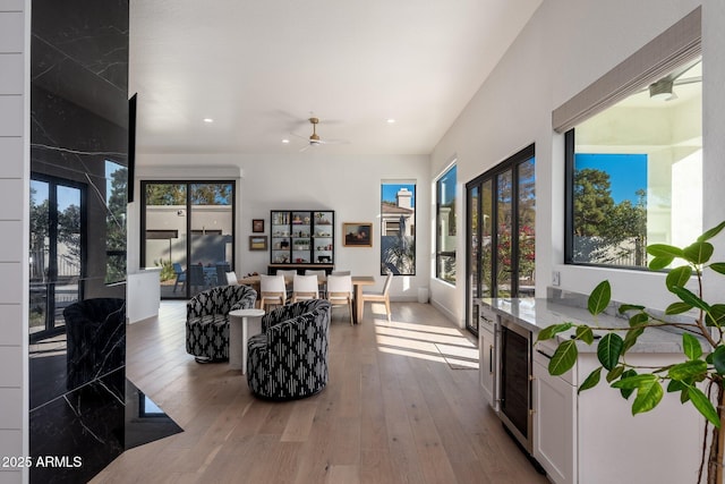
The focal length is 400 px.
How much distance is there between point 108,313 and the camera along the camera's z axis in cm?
242

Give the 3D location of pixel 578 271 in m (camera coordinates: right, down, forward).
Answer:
(1.53, 0.21, 2.84)

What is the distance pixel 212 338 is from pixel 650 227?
4078mm

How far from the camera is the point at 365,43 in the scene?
12.8 feet

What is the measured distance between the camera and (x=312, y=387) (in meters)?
3.39

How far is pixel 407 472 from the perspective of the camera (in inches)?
90.4

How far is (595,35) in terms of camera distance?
8.49 feet

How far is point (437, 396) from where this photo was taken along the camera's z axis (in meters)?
3.43

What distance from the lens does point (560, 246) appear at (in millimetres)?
3174

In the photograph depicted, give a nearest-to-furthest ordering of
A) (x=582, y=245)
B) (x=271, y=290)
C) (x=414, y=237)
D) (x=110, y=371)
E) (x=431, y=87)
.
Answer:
(x=110, y=371), (x=582, y=245), (x=431, y=87), (x=271, y=290), (x=414, y=237)

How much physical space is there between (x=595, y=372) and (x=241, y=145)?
8.02 meters

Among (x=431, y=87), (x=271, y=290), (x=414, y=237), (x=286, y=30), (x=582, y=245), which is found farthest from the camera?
(x=414, y=237)

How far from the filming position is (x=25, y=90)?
187 cm

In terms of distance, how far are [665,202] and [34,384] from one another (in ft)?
11.1

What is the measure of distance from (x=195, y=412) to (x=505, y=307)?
8.17 ft

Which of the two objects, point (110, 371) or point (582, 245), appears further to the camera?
point (582, 245)

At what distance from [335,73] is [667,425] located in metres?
4.28

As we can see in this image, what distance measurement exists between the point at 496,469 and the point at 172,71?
196 inches

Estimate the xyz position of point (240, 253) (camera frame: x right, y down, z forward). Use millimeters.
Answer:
(-2692, 250, 8828)

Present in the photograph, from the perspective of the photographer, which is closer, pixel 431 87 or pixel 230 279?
pixel 431 87

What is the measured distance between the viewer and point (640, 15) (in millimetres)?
2162

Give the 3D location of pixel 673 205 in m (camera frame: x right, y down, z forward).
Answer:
(1.69, -0.20, 2.17)

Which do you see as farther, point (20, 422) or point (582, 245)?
point (582, 245)
